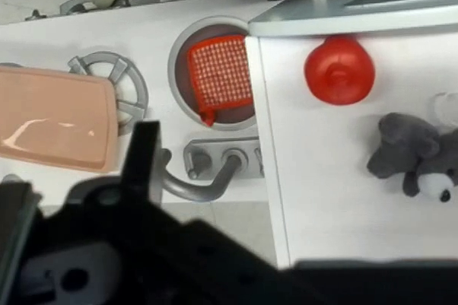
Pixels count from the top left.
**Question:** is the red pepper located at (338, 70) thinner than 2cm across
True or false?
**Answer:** false

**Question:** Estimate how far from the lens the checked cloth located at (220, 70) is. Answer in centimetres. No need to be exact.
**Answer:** Estimated at 80cm.

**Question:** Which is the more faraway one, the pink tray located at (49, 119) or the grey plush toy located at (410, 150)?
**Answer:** My answer is the pink tray.

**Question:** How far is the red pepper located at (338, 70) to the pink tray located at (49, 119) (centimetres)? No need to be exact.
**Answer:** About 61cm.

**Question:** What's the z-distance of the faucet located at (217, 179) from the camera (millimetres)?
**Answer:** Estimated at 697mm.

